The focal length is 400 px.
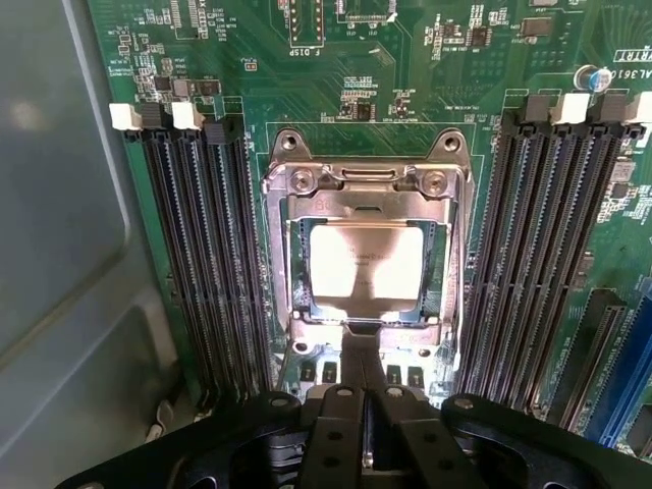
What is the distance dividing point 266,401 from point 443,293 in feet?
0.289

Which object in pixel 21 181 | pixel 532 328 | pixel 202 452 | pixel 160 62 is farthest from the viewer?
pixel 532 328

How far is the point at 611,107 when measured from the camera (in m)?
0.110

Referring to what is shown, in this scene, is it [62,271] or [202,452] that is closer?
[202,452]

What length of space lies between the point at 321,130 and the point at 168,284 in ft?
0.316

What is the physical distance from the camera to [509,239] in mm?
148

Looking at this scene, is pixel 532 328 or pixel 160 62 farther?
pixel 532 328

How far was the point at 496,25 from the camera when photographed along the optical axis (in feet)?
0.389

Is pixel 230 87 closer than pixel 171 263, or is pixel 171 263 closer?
pixel 230 87

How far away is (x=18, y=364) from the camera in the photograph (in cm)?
11.0

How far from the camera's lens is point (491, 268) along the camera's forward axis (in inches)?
6.08

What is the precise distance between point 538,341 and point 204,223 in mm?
148

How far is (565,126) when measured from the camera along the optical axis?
0.116m

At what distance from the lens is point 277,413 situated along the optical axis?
3.86 inches

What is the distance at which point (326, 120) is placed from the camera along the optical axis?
13.7 centimetres

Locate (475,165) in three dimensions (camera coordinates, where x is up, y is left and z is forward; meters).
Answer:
(0.029, -0.052, 0.139)

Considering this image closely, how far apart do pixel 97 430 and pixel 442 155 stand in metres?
0.160

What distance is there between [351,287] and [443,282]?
3.6 centimetres

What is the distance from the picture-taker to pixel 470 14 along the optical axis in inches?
4.65

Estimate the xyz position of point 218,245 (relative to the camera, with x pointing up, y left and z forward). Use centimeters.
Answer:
(0.2, 4.3, 16.1)

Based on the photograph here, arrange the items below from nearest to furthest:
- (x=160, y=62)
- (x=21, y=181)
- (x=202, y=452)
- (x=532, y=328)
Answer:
1. (x=202, y=452)
2. (x=21, y=181)
3. (x=160, y=62)
4. (x=532, y=328)

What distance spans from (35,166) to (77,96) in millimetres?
30

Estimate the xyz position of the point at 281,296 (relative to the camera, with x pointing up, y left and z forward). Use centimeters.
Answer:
(-2.1, 1.9, 17.2)
